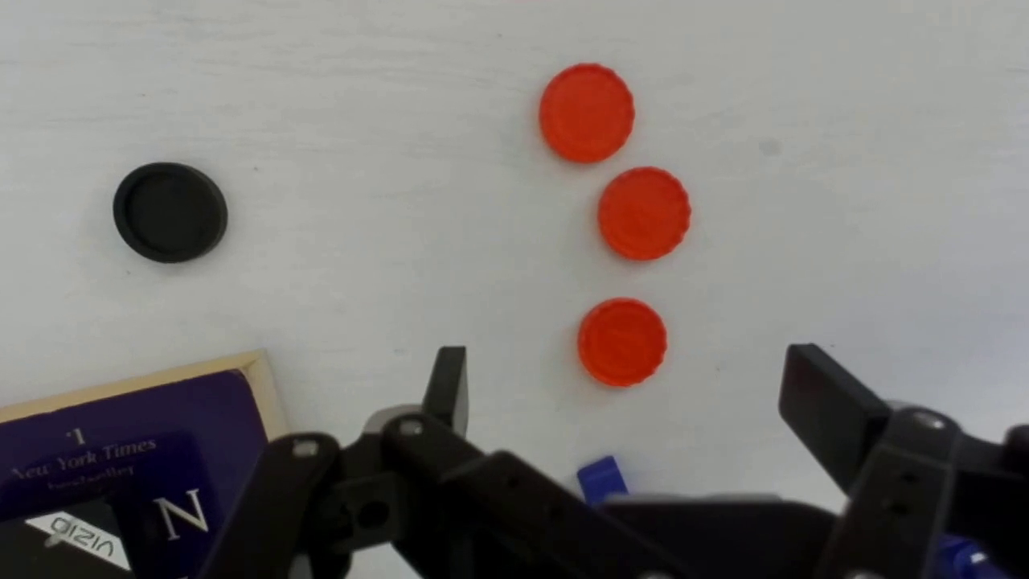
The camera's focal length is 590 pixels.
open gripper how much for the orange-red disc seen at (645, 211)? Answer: 3.2 centimetres
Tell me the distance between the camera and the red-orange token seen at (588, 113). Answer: 19.7 centimetres
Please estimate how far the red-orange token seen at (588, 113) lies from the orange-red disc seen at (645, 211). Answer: 3.8 centimetres
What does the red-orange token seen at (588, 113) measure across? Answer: 3.2 centimetres
